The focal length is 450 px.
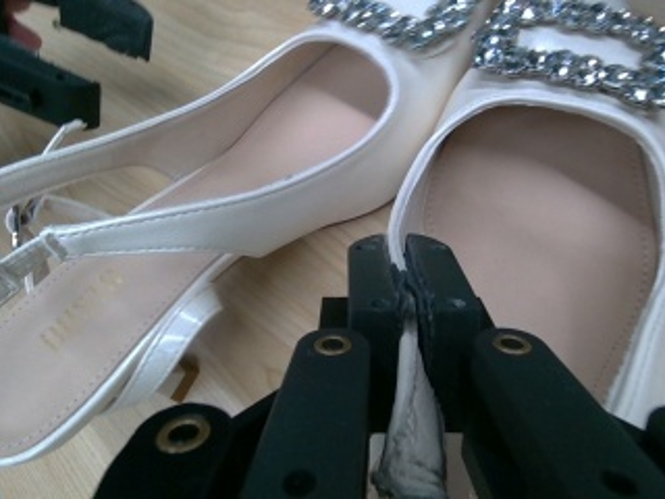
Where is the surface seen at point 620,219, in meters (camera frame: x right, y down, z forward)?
(0.090, -0.009, 0.136)

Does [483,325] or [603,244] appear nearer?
[483,325]

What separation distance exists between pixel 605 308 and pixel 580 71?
2.62 inches

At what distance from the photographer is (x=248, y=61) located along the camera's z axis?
0.232 meters

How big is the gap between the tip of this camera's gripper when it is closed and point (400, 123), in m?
0.051

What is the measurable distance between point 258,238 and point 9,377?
8.2cm

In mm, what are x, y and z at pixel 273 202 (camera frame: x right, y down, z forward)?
(-17, -14, 133)

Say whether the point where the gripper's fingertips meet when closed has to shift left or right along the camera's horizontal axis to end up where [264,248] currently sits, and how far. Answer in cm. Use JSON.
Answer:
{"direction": "left", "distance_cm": 3.9}

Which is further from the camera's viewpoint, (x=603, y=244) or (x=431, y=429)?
(x=603, y=244)

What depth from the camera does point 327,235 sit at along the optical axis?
7.25 inches

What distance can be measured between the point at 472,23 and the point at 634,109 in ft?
0.215

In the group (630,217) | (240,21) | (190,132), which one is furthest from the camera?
(240,21)

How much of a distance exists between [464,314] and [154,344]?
0.315 ft

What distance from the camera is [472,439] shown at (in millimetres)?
70

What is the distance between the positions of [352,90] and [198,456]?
153 millimetres

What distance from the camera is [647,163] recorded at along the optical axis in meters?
0.130

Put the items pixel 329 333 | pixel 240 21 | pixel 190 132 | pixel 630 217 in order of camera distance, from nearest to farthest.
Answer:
pixel 329 333 < pixel 630 217 < pixel 190 132 < pixel 240 21

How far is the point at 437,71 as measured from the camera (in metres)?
0.146

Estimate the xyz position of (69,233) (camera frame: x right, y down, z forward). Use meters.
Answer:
(-0.063, -0.004, 0.113)

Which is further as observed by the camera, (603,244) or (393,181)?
(393,181)

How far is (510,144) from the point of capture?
0.529 ft

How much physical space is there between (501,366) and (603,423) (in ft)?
0.050

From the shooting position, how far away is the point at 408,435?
0.253ft

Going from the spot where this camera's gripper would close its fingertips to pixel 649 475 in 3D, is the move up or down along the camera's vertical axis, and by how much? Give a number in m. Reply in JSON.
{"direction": "down", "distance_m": 0.017}

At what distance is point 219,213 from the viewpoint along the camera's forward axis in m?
0.127

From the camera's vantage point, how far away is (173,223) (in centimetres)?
12.1

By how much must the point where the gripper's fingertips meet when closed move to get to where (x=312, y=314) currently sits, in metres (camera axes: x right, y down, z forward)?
(-0.023, 0.019, 0.065)
